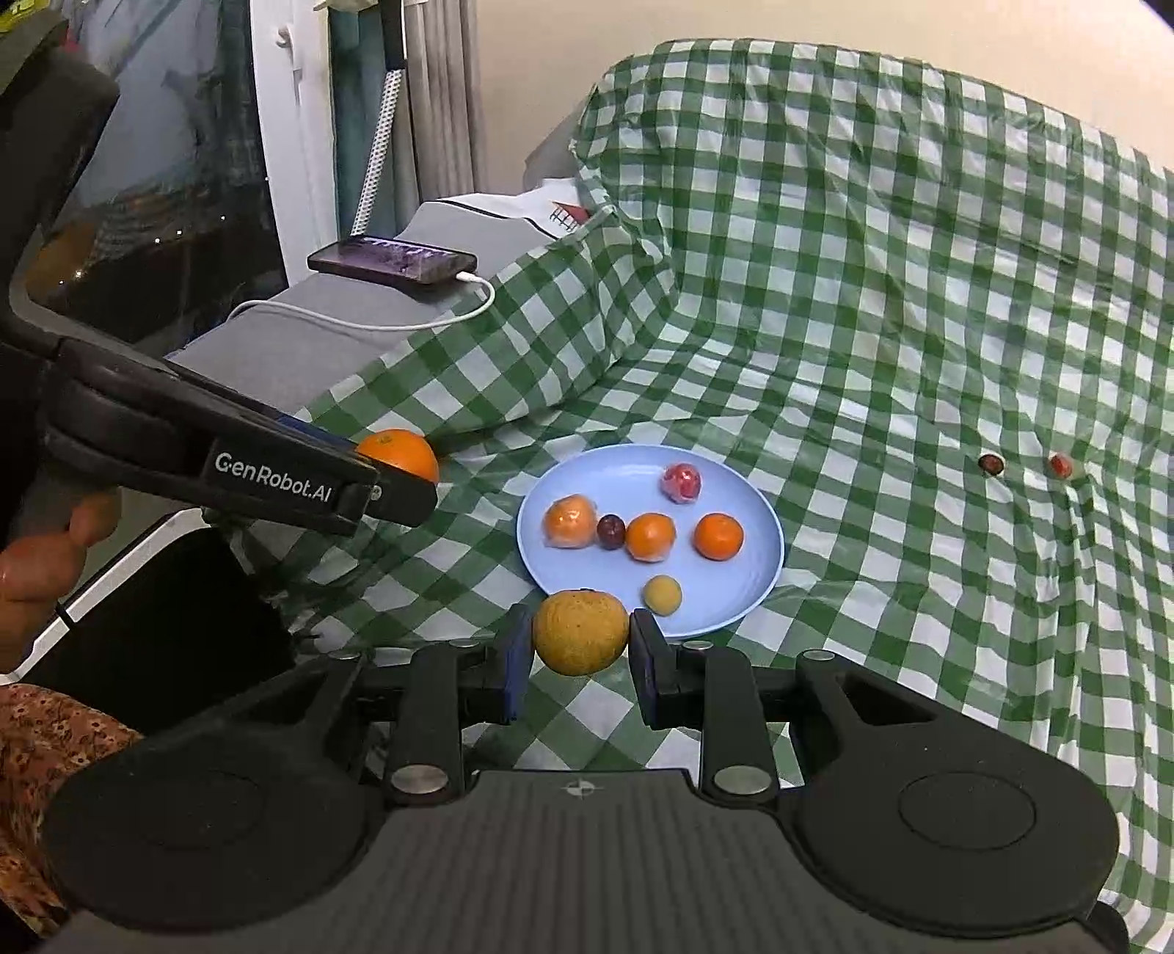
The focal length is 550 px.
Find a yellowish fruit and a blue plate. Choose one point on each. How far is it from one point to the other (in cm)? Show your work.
Yellowish fruit: pixel (580, 627), depth ≈ 13.4 cm
Blue plate: pixel (621, 475), depth ≈ 47.5 cm
Offset across the image ≈ 5.9 cm
Depth offset = 47.5 - 13.4 = 34.1 cm
Straight-line distance = √(offset across the image² + depth offset²) = √(5.9² + 34.1²) = 34.6 cm
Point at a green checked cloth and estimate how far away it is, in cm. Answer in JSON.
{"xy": [841, 276], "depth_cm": 60.2}
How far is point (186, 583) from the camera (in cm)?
32.0
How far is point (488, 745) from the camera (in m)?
0.295
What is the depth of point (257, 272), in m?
1.499
